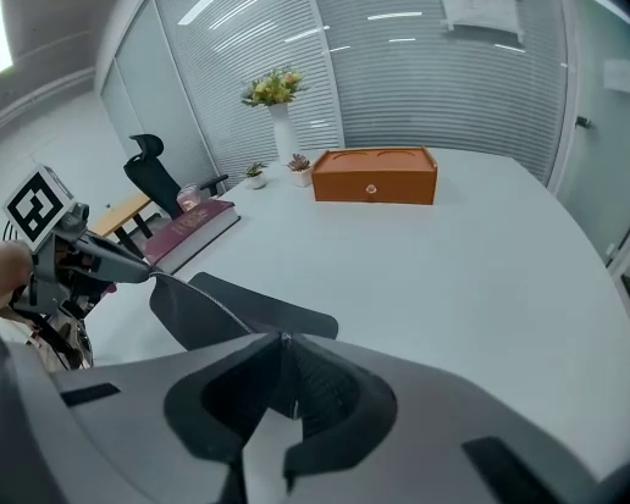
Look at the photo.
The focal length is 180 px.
- What's the camera's distance to pixel x=244, y=284 in meters?
- Pixel x=244, y=284 sits about 0.260 m away.
- Report the depth value at the mat at x=249, y=306. In meters, please.
- About 0.227 m.
- Please report the distance between the lens and pixel x=362, y=127. In meters, please.
- The camera is 0.805 m from pixel x=362, y=127.
- Assess if pixel x=148, y=289 is at a larger distance from the camera than pixel x=235, y=175. Write 1 for yes and 0 for no.
- 0
- Relative to the camera, is pixel x=440, y=183 farther off than pixel x=305, y=343? Write 1 for yes and 0 for no.
- 1
- What is the depth value of pixel x=297, y=303 in meters?
- Estimated at 0.226 m.
- Not the pixel distance, the real one: how far is the mat at x=249, y=306 from pixel x=440, y=183 in meters?
- Roughly 0.479 m in a straight line.
